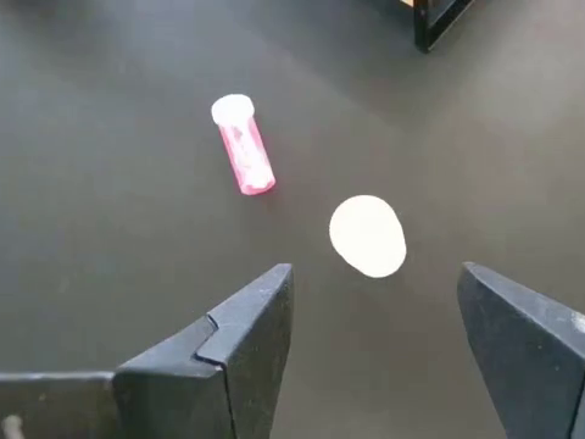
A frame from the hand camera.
- If this photo were flipped left-to-right, would the white bottle near (368, 235) appear to the right or left of the pink bottle near (243, 145)? Answer in JSON.
- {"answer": "left"}
- If this picture were rotated 180 degrees, would the white bottle near (368, 235) end up to the left or right of the pink bottle near (243, 145)? Answer in JSON.
- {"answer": "left"}
- Treated as a south-up map, would the pink bottle near (243, 145) lie to the north of the white bottle near (368, 235)? Answer in JSON.
- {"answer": "no"}
